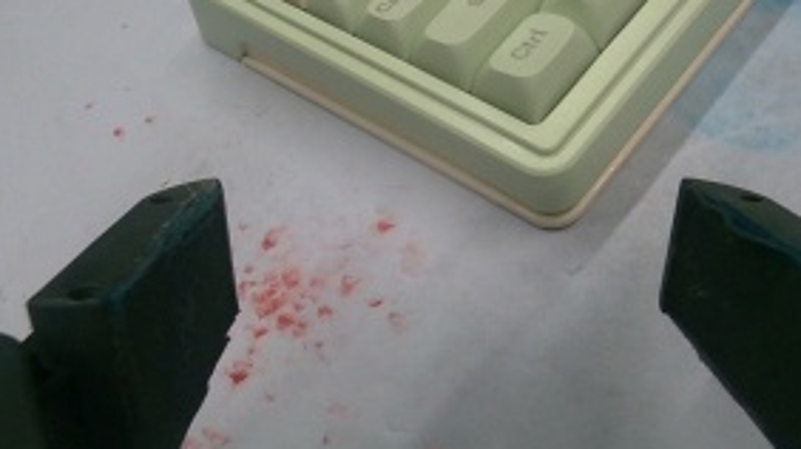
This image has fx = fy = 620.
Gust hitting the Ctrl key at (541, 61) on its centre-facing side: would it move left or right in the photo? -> right
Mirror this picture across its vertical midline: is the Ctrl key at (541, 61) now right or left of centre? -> left
